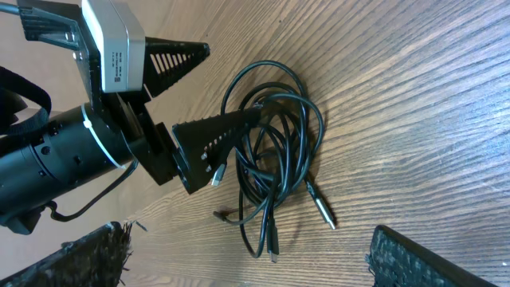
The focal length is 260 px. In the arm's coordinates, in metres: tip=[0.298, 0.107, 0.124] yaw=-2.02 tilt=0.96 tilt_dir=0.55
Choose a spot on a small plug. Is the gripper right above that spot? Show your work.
Small plug: at (273, 249)
Spot straight below the gripper: (401, 196)
Gap right in the image ≈ -0.110 m
Gap up in the image ≈ -0.065 m
Image right, in the arm's axes = (cos(yaw), sin(yaw)) = (cos(-2.02), sin(-2.02)) = (-0.434, -0.901)
Image up, in the arm's axes = (-sin(yaw), cos(yaw)) = (0.901, -0.434)
Move = gap right · image right + gap up · image up = -0.110 · (-0.434, -0.901) + (-0.065) · (0.901, -0.434) = (-0.011, 0.127) m
Goal = tip + move = (0.298, 0.107) + (-0.011, 0.127) = (0.287, 0.234) m
Distance to move = √((-0.011)² + 0.127²) = 0.127 m
Lined up (within 0.02 m)? 0.127 ≥ 0.02, so no
